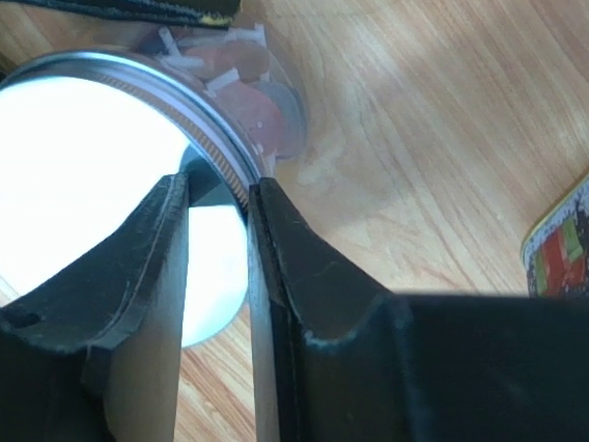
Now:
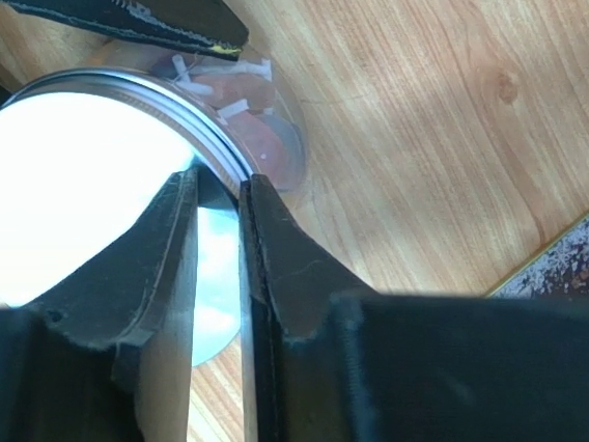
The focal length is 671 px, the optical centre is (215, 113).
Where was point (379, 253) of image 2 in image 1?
[439, 170]
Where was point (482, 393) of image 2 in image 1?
on the gripper
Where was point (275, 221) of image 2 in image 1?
on the gripper
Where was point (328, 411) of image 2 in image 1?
on the gripper
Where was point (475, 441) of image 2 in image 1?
on the gripper
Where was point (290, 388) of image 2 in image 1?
on the gripper
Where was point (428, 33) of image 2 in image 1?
out of view
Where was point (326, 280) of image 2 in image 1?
on the gripper
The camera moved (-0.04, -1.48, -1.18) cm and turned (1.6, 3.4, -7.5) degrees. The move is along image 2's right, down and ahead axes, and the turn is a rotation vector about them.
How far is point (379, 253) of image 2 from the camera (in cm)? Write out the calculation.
Same point in image 1: (439, 170)
Lens distortion: small
With the camera's turn undone = (439, 170) rotated by (-1.6, -3.4, 7.5) degrees = (386, 214)
Disparity in y = 214 − 253 = -39 px
Pixels from centre = 214 − 113 = 101 px
Depth = (focal length × move down − pixels from centre × move ahead) ÷ disparity = (671 × (-1.48) − 101 × (-1.18)) ÷ (-39) = (-993.08 − (-119.18)) ÷ (-39) = -873.9 ÷ (-39) = 22.4 cm
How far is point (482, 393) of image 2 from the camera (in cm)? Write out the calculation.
Same point in image 1: it moves with the camera, so can't triangulate
Estimated depth ≈ 3.1 cm
